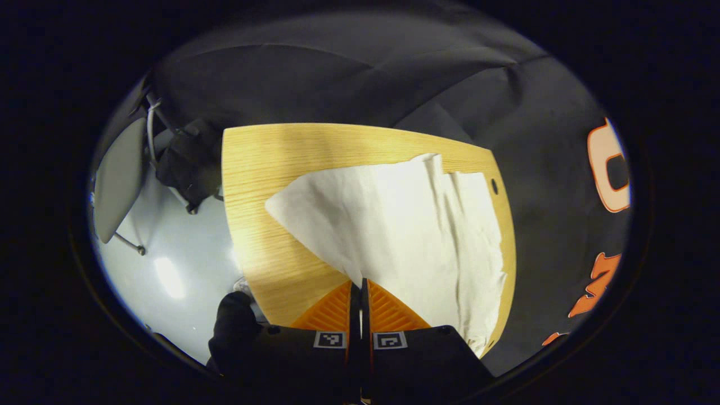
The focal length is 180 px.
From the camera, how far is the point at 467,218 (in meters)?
0.280

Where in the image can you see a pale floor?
[169, 247]

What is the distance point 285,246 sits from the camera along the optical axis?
143mm

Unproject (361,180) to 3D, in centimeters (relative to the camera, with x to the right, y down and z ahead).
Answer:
(0.1, -3.2, 19.1)

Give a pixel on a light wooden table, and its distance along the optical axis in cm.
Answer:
(264, 169), 14.8 cm

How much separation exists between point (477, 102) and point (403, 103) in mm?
260

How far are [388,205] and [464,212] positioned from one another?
169mm

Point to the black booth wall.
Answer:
[552,237]

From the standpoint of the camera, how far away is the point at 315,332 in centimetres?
6.2

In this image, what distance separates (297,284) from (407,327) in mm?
104

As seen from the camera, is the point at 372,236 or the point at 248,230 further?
the point at 372,236

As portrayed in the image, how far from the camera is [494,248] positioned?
330 mm

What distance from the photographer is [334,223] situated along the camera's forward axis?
0.533ft

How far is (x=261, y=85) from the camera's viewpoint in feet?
1.138

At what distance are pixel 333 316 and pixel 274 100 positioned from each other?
0.628 m

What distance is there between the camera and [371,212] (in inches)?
7.32

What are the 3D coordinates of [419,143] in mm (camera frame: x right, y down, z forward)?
(100, -121, 275)

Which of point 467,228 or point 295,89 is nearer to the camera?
point 467,228

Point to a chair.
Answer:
(115, 179)

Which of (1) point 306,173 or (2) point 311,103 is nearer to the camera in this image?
(1) point 306,173

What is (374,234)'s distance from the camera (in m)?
0.181
